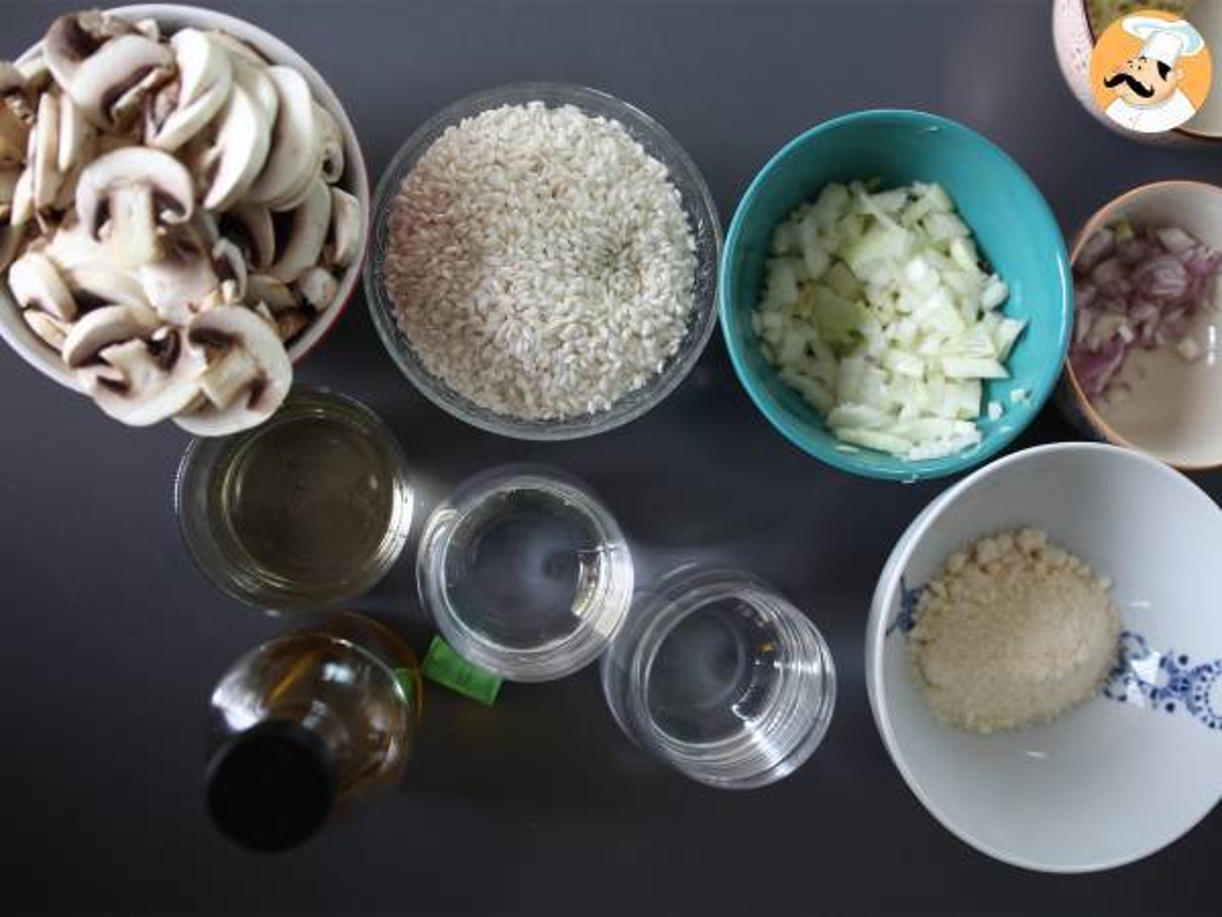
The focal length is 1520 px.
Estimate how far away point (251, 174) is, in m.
0.484
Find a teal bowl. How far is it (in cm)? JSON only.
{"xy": [996, 237], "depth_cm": 58.0}
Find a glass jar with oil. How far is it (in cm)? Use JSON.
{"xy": [298, 504], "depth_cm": 58.8}
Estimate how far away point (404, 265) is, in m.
0.565
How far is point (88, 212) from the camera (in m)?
0.482
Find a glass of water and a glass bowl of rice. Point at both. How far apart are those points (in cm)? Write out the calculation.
Glass of water: pixel (719, 679), depth ≈ 60.9 cm
Glass bowl of rice: pixel (544, 259), depth ≈ 56.2 cm
Gap across the image ≈ 17.6 cm
Depth gap = 60.9 - 56.2 = 4.7 cm
Straight-line distance = √(gap across the image² + depth gap²) = √(17.6² + 4.7²) = 18.2 cm
